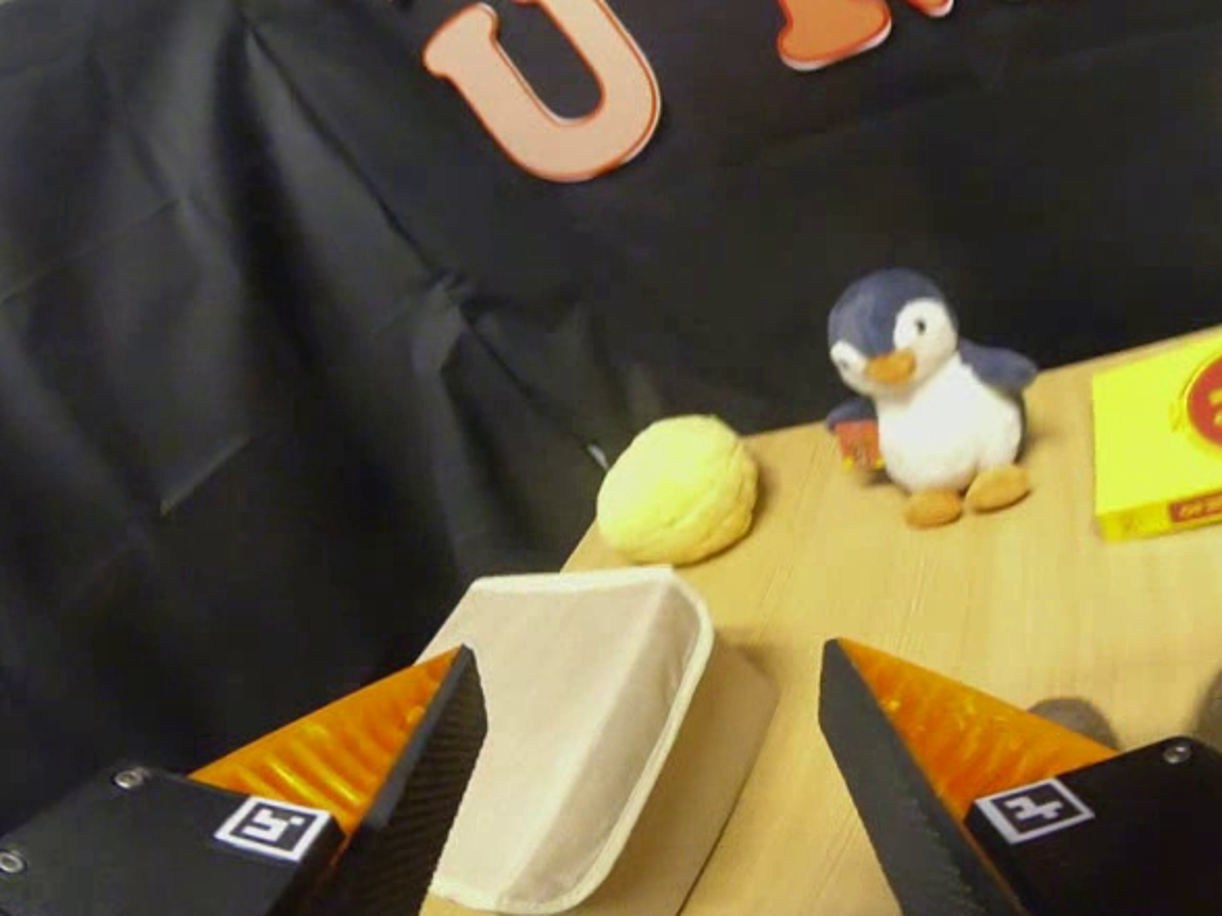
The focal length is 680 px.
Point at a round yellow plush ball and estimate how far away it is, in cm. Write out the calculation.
Pixel: (677, 488)
Edges: (600, 487), (758, 494)
Apparent span = sqrt((758 - 600)**2 + (494 - 487)**2) = 158 px
Real span ~ 14.6 cm
Distance = focal length * real span / apparent span = 680 * 14.6 / 158 = 62.8 cm
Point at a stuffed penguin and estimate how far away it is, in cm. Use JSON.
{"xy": [935, 398], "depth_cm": 46.8}
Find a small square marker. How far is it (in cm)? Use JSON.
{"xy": [1031, 808], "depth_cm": 6.2}
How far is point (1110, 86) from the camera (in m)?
0.476
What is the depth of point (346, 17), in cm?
84.4
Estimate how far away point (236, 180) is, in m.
0.898
